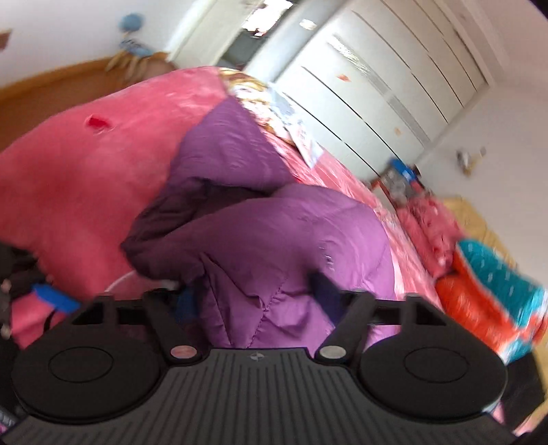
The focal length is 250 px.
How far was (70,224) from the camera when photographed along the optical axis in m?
0.177

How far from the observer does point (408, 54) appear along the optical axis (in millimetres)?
1555

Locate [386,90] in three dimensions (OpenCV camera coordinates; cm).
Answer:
(99.1, -116.6, 180.0)

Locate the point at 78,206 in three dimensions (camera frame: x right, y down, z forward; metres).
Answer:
(-0.187, -0.018, 0.193)

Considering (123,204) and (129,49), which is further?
(129,49)

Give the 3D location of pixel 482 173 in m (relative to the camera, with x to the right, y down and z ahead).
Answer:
(1.762, -0.437, 1.541)

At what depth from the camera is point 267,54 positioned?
1.946 metres

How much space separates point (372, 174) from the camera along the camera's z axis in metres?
2.336

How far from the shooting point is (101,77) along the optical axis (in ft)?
3.805

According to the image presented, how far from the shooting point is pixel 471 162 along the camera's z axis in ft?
5.435

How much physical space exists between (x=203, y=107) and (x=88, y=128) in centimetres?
31.3

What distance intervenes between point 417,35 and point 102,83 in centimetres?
243.7

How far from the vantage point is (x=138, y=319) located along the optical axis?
77 mm

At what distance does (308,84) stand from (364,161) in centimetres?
92.0

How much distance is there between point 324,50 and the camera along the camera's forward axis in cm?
161.5

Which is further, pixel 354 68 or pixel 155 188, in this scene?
pixel 354 68

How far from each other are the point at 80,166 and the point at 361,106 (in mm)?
2187

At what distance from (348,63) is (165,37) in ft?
5.317

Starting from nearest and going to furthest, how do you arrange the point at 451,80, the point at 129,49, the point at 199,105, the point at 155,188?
the point at 155,188
the point at 199,105
the point at 129,49
the point at 451,80

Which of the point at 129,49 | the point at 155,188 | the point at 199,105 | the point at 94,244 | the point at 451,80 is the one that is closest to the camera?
the point at 94,244

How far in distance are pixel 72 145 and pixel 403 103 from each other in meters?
2.393

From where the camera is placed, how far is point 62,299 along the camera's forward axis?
13.9 centimetres

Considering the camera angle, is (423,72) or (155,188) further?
(423,72)
